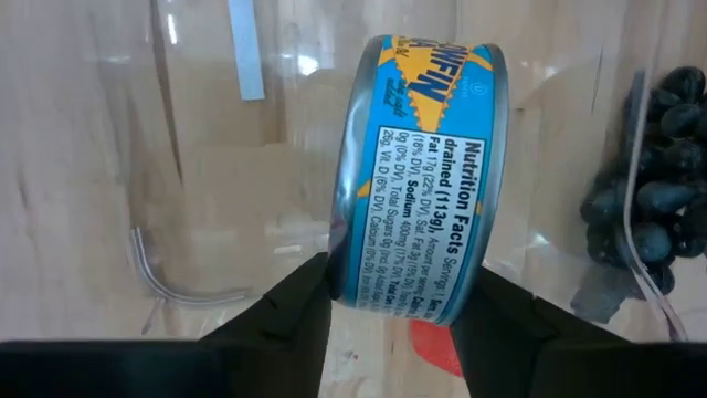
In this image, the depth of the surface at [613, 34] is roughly 18 cm.
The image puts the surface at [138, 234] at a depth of 15 cm.
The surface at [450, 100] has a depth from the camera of 8 cm.
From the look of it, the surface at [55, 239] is 14 cm from the camera.
